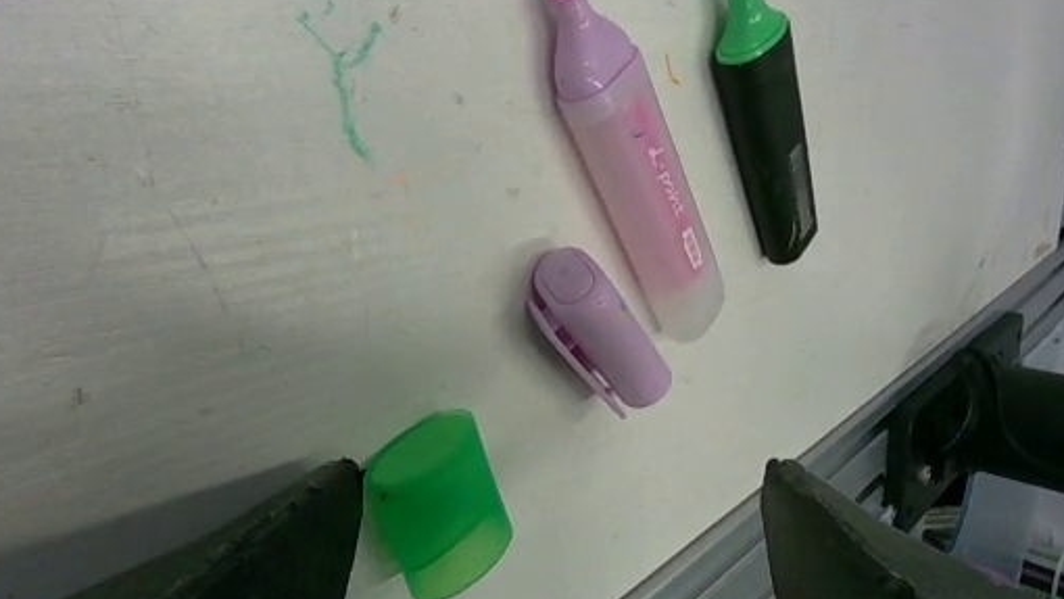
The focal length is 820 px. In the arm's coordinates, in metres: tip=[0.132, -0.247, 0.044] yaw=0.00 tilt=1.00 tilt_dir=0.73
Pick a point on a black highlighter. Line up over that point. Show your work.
Black highlighter: at (766, 151)
Going straight down, the gripper lands at: (471, 441)
Offset right in the image: about 0.112 m
Offset up in the image: about 0.058 m
Image right, in the arm's axes = (cos(yaw), sin(yaw)) = (cos(0.00), sin(0.00)) = (1.000, 0.000)
Image up, in the arm's axes = (-sin(yaw), cos(yaw)) = (0.000, 1.000)
Move = offset right * image right + offset up * image up = 0.112 * (1.000, 0.000) + 0.058 * (0.000, 1.000) = (0.112, 0.058) m
New position = tip + move = (0.132, -0.247) + (0.112, 0.058) = (0.244, -0.189) m
Length of the move = sqrt(0.112^2 + 0.058^2) = 0.126 m
Lined up to begin with (within 0.02 m)? 0.126 >= 0.02, so no
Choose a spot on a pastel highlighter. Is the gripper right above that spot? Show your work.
Pastel highlighter: at (633, 172)
Going straight down, the gripper lands at: (471, 441)
Offset right in the image: about 0.048 m
Offset up in the image: about 0.053 m
Image right, in the arm's axes = (cos(yaw), sin(yaw)) = (cos(0.00), sin(0.00)) = (1.000, 0.000)
Image up, in the arm's axes = (-sin(yaw), cos(yaw)) = (0.000, 1.000)
Move = offset right * image right + offset up * image up = 0.048 * (1.000, 0.000) + 0.053 * (0.000, 1.000) = (0.048, 0.053) m
New position = tip + move = (0.132, -0.247) + (0.048, 0.053) = (0.180, -0.194) m
Length of the move = sqrt(0.048^2 + 0.053^2) = 0.072 m
Lined up (within 0.02 m)? 0.072 >= 0.02, so no
